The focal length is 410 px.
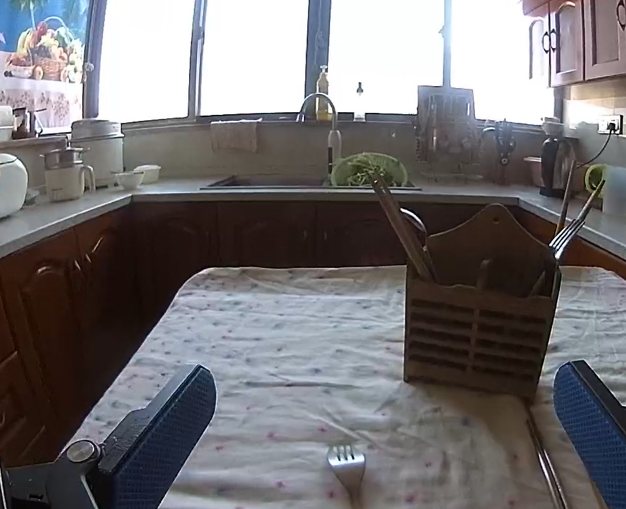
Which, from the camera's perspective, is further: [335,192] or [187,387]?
[335,192]

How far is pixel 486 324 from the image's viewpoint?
360 mm

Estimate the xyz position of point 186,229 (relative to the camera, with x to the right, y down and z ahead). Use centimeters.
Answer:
(-46.6, -8.9, 146.8)

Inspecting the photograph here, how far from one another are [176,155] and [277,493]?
6.339 feet

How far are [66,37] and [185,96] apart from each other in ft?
2.66

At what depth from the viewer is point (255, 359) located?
1.534 feet

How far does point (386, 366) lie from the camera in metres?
0.45

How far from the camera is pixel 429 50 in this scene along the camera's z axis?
1.89m

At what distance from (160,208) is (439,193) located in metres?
1.01

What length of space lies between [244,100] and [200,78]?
0.29 m

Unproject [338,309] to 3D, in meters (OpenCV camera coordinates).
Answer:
(0.036, 0.080, 0.595)

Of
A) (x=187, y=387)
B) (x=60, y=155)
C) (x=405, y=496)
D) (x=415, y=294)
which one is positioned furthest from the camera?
(x=60, y=155)

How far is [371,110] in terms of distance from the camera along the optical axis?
78.14 inches

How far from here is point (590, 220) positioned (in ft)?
3.12

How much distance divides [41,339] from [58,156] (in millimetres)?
722

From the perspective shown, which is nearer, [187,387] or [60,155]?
[187,387]

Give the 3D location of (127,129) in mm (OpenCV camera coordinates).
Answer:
(-1016, -651, 1985)

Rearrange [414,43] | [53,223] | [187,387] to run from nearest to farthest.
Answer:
[187,387] < [53,223] < [414,43]

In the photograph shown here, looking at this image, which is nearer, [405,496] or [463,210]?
[405,496]

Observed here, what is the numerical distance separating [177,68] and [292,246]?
1.34 metres

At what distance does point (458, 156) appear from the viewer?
168.1 centimetres

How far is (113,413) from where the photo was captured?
35.5 cm

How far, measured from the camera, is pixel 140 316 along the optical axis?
1.58 m
